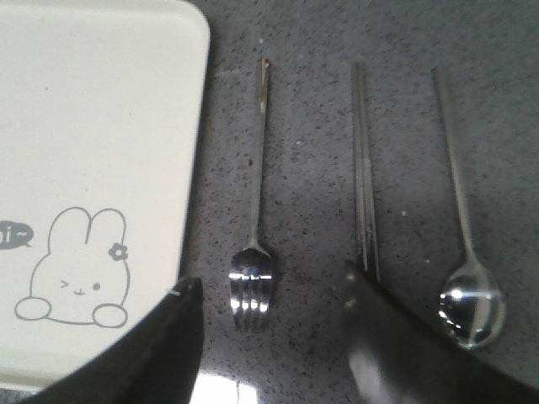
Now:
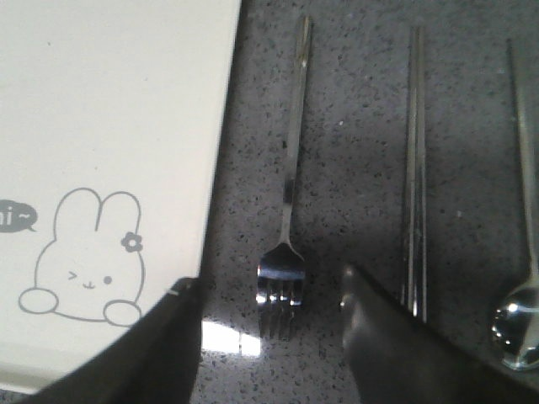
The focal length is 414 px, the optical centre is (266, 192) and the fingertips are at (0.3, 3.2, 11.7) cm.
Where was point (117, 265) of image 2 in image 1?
[105, 273]
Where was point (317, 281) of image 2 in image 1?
[285, 278]
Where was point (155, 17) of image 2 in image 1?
[138, 64]
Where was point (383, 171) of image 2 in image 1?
[337, 180]
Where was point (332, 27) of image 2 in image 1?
[287, 66]
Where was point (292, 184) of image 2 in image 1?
[258, 193]
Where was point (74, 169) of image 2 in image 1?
[67, 191]
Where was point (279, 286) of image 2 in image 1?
[250, 283]
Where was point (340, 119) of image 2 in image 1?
[298, 140]
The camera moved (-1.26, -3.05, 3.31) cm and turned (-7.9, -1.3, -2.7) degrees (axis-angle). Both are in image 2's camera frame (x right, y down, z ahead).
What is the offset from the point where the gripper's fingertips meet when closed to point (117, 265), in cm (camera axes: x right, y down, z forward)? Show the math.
Same point in image 1: (105, 273)
Lens distortion: small
Corrected for the turn = (105, 273) rotated by (7.9, 1.3, 2.7) degrees = (116, 207)
Disparity in y = 207 - 265 = -58 px
Pixels from centre = 207 - 192 = 15 px
Depth = (focal length * move down - pixels from centre * move ahead) / disparity = (414 * (-3.05) - 15 * 3.31) / (-58) = (-1262.7 - 49.65) / (-58) = -1312.35 / (-58) = 22.6 cm
Right of the camera = (x - centre x) * depth / focal length = (117 - 266) * 22.6 / 414 = -8.1 cm
Down from the camera = (y - centre y) * depth / focal length = (265 - 192) * 22.6 / 414 = 4.0 cm
Offset = (right, down, depth) - fingertips = (-8.1, 4.0, 22.6) - (0.3, 3.2, 11.7) = (-8.4, 0.8, 10.9) cm
Would closing now pinch that exact spot? no
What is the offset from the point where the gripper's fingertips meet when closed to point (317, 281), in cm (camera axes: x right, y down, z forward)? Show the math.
Same point in image 1: (285, 278)
Lens distortion: small
Corrected for the turn = (285, 278) rotated by (7.9, 1.3, 2.7) degrees = (291, 221)
Disparity in y = 221 - 281 = -60 px
Pixels from centre = 221 - 192 = 29 px
Depth = (focal length * move down - pixels from centre * move ahead) / disparity = (414 * (-3.05) - 29 * 3.31) / (-60) = (-1262.7 - 95.99) / (-60) = -1358.69 / (-60) = 22.6 cm
Right of the camera = (x - centre x) * depth / focal length = (317 - 266) * 22.6 / 414 = 2.8 cm
Down from the camera = (y - centre y) * depth / focal length = (281 - 192) * 22.6 / 414 = 4.9 cm
Offset = (right, down, depth) - fingertips = (2.8, 4.9, 22.6) - (0.3, 3.2, 11.7) = (2.5, 1.7, 10.9) cm
Would closing now pinch that exact spot? no
